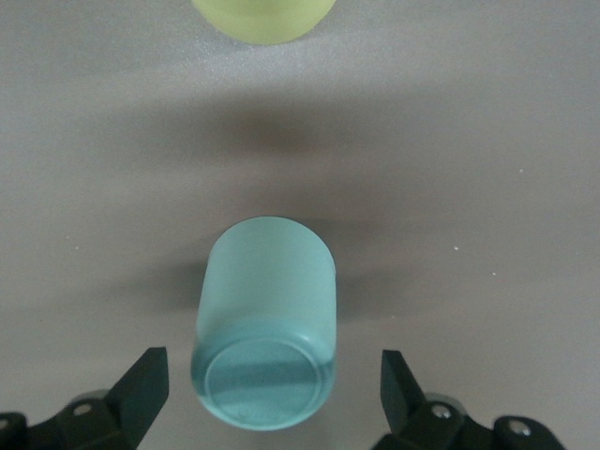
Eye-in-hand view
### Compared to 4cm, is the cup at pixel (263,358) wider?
Yes.

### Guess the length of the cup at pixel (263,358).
10.4cm.

